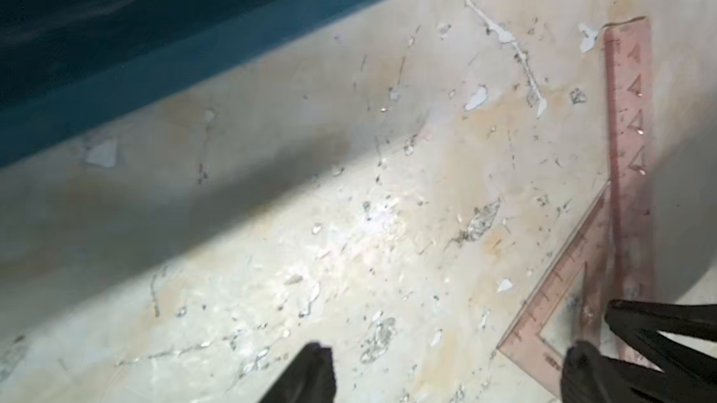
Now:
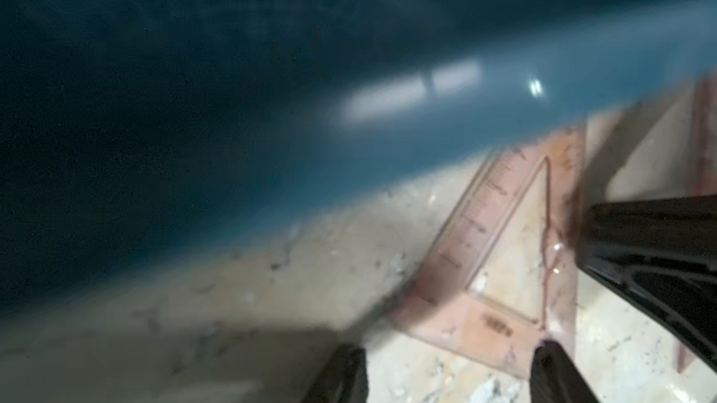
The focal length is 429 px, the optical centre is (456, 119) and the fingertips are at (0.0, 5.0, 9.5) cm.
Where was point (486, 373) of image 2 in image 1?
out of view
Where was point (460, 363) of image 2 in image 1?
[422, 396]
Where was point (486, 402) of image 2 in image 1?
out of view
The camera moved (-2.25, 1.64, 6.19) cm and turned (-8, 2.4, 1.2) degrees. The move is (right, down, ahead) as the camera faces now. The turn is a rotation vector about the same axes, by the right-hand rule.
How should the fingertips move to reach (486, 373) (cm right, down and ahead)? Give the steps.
In image 1: out of view, so can't triangulate
Depth by eye ≈ 12.6 cm
Right of the camera ≈ 0.9 cm
Down from the camera ≈ 7.0 cm
From the fingertips = (right, down, depth) − fingertips = (0.9, 7.0, 12.6) − (0.0, 5.0, 9.5) = (0.9, 2.0, 3.1) cm
Between the fingers? no
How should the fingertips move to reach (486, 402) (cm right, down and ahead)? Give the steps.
In image 1: out of view, so can't triangulate
Depth by eye ≈ 12.9 cm
Right of the camera ≈ 0.9 cm
Down from the camera ≈ 8.0 cm
From the fingertips = (right, down, depth) − fingertips = (0.9, 8.0, 12.9) − (0.0, 5.0, 9.5) = (0.9, 3.0, 3.4) cm
Between the fingers? no
